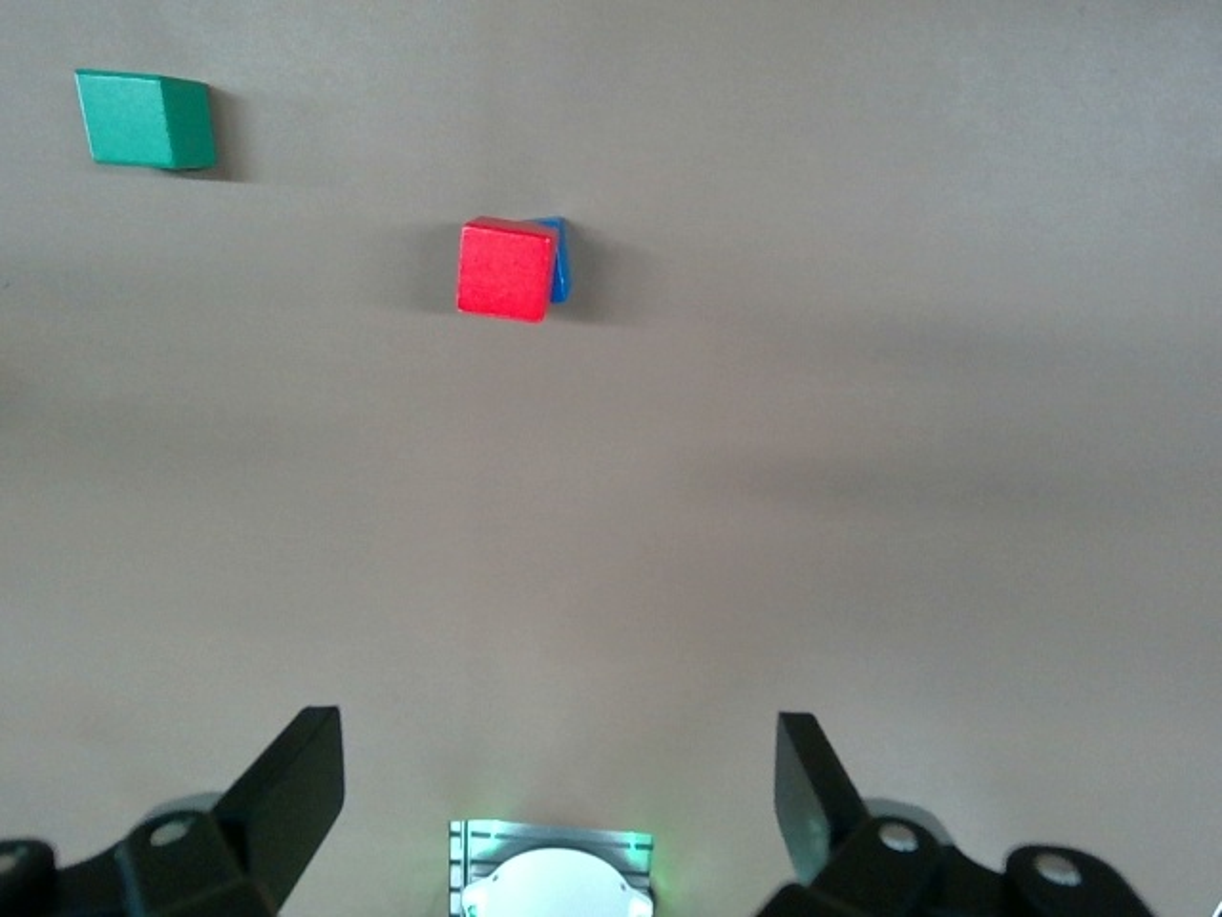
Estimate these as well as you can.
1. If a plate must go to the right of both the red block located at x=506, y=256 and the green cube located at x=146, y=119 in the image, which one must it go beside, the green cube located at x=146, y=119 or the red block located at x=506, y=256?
the red block
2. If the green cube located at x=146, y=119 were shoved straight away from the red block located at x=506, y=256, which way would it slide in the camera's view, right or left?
left
